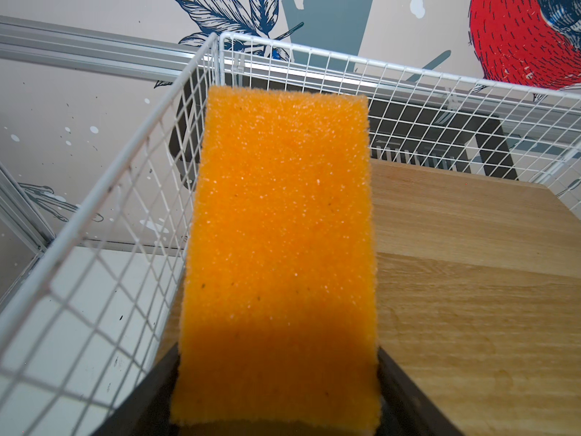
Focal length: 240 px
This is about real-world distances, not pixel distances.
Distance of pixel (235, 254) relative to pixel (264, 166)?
Approx. 2.9cm.
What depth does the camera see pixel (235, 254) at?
Approx. 7.3cm.
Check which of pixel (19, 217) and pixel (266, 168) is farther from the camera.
Pixel (19, 217).
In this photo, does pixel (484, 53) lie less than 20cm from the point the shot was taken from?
No.
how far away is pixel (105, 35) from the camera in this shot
Approx. 30.2cm.
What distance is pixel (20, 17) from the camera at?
Approx. 27.9cm.
